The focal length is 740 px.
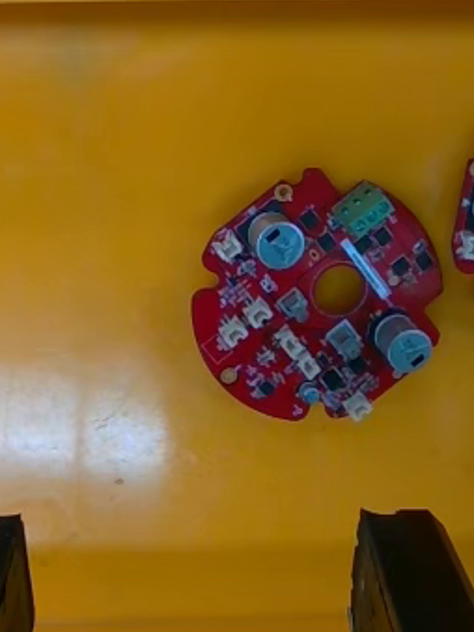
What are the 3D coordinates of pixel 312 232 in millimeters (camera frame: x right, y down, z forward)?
(26, -29, 255)

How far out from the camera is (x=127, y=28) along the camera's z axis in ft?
0.744

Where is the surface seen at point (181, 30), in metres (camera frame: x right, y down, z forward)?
(-0.018, -0.093, 0.228)

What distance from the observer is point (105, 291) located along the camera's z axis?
10.68 inches

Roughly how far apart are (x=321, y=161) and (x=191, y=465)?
5.37 inches

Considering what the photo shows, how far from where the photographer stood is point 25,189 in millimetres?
250

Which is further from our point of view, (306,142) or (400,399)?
(400,399)

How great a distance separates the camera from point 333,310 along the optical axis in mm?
273

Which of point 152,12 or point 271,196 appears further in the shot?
point 271,196

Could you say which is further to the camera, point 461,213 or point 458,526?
point 458,526

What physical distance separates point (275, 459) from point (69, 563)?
0.335ft

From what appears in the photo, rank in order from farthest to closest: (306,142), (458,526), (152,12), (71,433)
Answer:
(458,526), (71,433), (306,142), (152,12)

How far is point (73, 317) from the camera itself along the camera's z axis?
276 millimetres

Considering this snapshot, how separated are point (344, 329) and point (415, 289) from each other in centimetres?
2.9

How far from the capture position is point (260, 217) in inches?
9.86

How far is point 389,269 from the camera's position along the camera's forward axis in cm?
26.4

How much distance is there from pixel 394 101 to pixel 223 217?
71 millimetres

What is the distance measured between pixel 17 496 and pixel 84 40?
0.622 feet

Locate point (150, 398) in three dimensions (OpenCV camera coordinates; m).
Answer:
(-0.034, 0.031, 0.294)

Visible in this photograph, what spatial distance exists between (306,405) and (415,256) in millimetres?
69

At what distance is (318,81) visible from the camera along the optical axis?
0.239 m

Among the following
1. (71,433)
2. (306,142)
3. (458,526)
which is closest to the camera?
(306,142)

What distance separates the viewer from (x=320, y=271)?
0.859 ft
